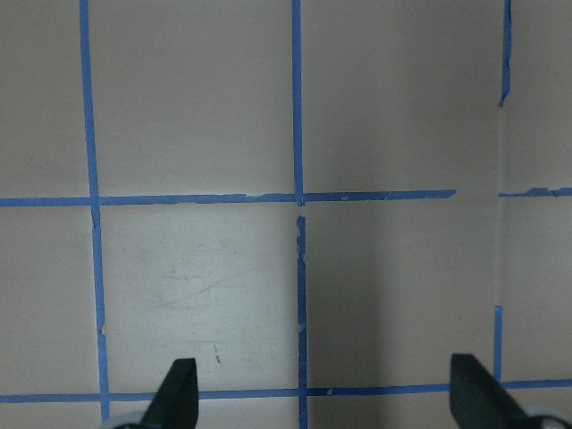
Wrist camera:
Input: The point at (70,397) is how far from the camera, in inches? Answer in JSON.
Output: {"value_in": 19.9}
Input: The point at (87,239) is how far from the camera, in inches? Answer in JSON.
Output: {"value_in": 19.3}
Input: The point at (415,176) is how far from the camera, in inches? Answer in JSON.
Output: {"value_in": 19.4}
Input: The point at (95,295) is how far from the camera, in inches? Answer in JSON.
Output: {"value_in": 19.5}
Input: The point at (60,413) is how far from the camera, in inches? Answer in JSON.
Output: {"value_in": 19.9}
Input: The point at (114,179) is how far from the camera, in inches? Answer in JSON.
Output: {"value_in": 19.1}
